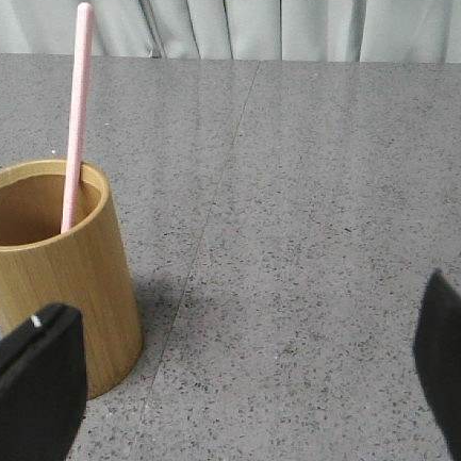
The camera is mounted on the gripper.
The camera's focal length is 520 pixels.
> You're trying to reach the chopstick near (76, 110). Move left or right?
Left, that's it.
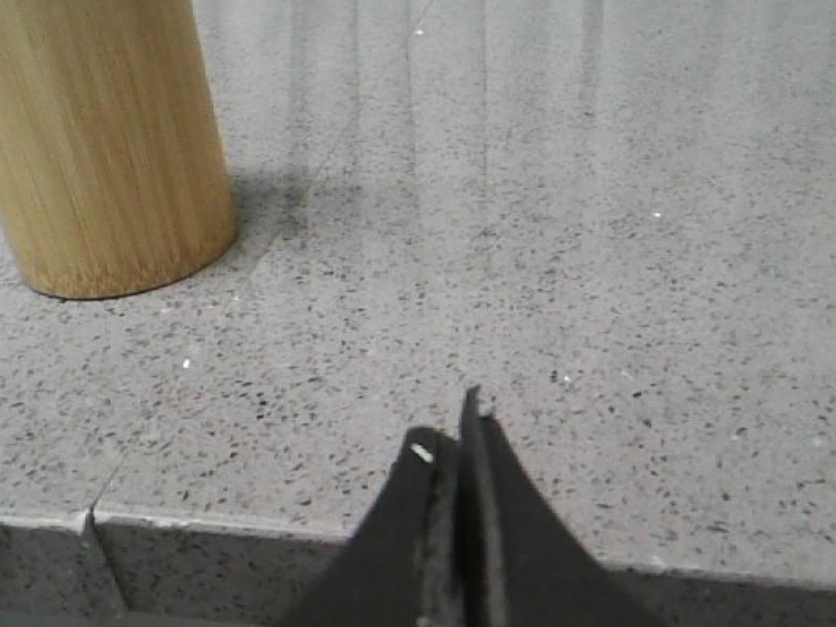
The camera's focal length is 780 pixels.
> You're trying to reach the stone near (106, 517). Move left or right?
Left, that's it.
